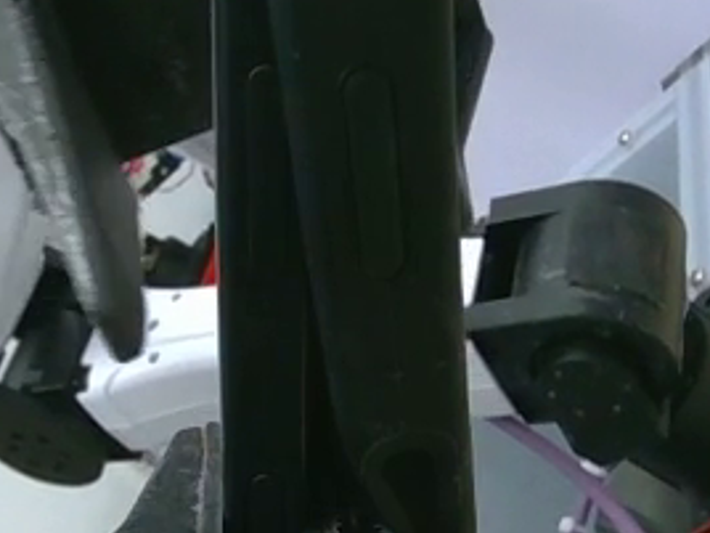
**Question:** What's nearer the camera in this picture, the spot at pixel [589, 94] or the spot at pixel [162, 414]?
**Answer:** The nearer one is the spot at pixel [162, 414].

**Question:** How far is it from the spot at pixel [253, 359] over to the spot at pixel [589, 94]?
**Answer:** I'd say 66.4 cm.

**Question:** how far is it the spot at pixel [282, 295] to the spot at pixel [62, 54]
**Answer:** Just about 12.3 cm.

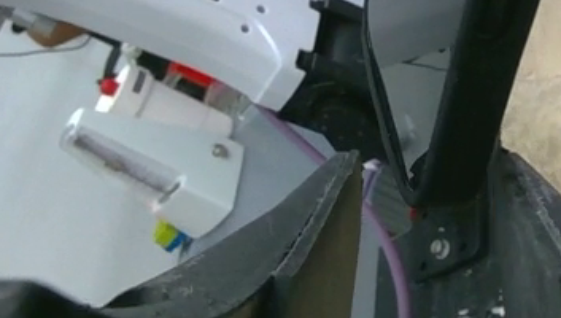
**Question:** What's nearer the camera in this picture, the spot at pixel [258, 29] or the spot at pixel [374, 247]?
**Answer:** The nearer one is the spot at pixel [258, 29].

**Question:** How far is it from the spot at pixel [374, 247] over to the spot at pixel [61, 253]?
**Answer:** I'd say 224.5 cm.

**Question:** how far is it the spot at pixel [275, 193] to the spot at pixel [258, 29]
**Answer:** Just about 37.9 cm.

